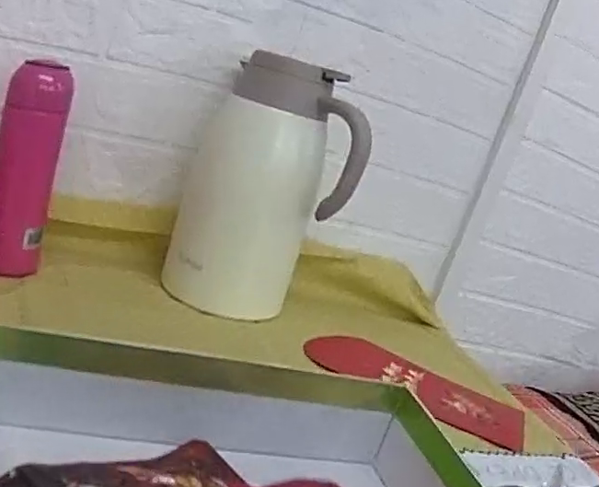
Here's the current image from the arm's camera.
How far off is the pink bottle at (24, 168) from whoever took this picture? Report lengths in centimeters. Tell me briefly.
In this image, the depth of the pink bottle at (24, 168) is roughly 58.3 cm.
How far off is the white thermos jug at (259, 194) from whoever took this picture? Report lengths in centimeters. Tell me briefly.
In this image, the depth of the white thermos jug at (259, 194) is roughly 64.3 cm.
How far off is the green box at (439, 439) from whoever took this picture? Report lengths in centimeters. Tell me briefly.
In this image, the depth of the green box at (439, 439) is roughly 40.8 cm.
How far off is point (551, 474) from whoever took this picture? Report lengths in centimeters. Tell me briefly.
In this image, the depth of point (551, 474) is roughly 54.2 cm.
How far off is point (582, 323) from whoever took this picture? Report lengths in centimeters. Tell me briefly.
In this image, the depth of point (582, 323) is roughly 101.9 cm.
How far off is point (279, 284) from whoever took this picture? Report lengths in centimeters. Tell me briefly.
In this image, the depth of point (279, 284) is roughly 68.9 cm.
